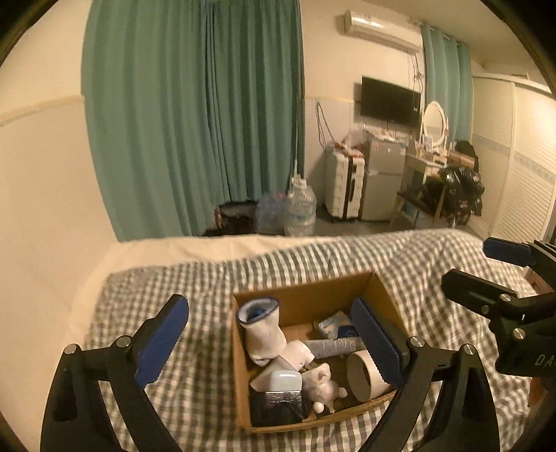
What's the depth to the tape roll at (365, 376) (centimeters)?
Approximately 20.9 centimeters.
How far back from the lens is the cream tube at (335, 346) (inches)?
Approximately 11.1 inches.
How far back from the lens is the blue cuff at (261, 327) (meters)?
Approximately 0.255 meters.
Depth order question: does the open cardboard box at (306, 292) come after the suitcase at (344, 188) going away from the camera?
No.
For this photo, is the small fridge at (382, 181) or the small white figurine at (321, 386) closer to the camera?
The small white figurine.
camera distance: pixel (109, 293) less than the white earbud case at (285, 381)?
No.
